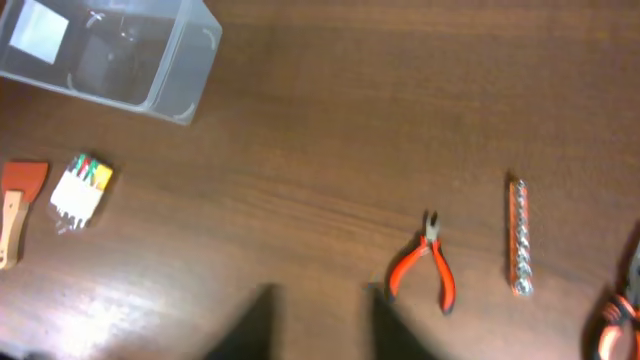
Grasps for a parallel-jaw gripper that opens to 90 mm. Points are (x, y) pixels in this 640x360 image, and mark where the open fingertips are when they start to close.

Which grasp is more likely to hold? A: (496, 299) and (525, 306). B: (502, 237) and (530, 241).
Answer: B

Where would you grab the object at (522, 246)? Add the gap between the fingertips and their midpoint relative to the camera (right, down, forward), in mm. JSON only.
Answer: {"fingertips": [[498, 234], [534, 237]], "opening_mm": 36, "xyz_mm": [221, 63, 357]}

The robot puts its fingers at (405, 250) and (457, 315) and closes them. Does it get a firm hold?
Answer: Yes

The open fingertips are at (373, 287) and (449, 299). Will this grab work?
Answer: No

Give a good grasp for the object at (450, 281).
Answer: [[390, 261], [465, 288]]

